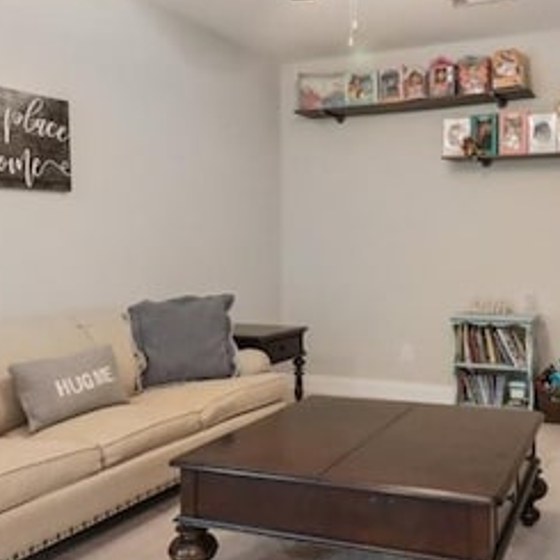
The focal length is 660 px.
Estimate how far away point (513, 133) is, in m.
4.418
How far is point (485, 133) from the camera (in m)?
4.508
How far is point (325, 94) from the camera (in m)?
4.945
